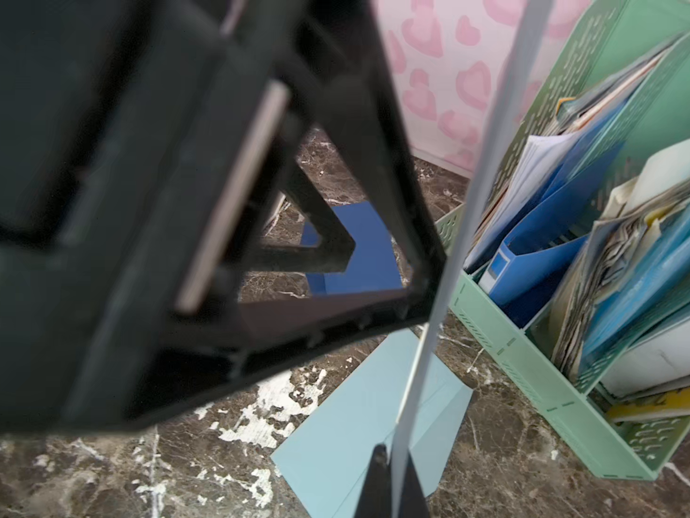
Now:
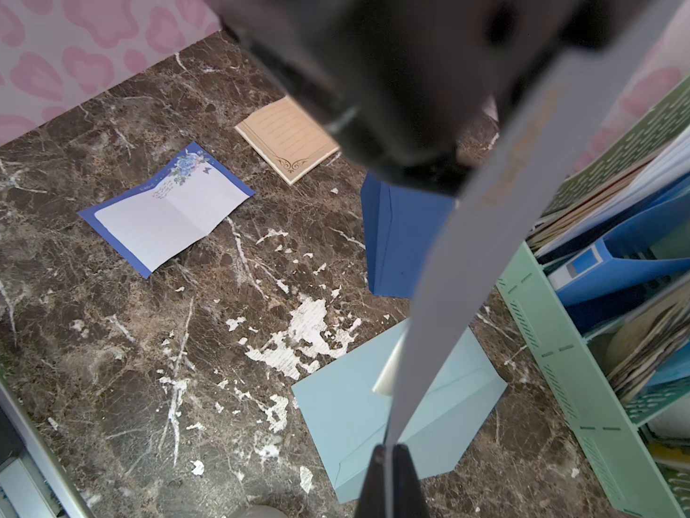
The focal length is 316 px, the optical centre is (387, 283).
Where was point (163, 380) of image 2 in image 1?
[140, 489]
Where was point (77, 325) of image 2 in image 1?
[41, 460]
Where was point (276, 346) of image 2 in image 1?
[248, 420]
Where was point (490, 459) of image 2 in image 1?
[475, 467]
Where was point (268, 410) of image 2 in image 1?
[251, 486]
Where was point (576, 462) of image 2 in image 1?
[553, 444]
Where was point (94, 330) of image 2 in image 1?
[60, 460]
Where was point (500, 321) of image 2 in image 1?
[455, 332]
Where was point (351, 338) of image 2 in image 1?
[319, 390]
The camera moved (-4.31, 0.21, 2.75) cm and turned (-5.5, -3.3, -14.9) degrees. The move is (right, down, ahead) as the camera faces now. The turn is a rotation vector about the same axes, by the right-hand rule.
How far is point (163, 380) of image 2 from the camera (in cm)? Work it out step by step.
In image 1: (140, 489)
Lens distortion: small, but non-square pixels can throw off triangulation
Depth ≈ 35.4 cm
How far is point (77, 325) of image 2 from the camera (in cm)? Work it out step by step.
In image 1: (41, 460)
Lens distortion: small, but non-square pixels can throw off triangulation
Depth ≈ 36.7 cm
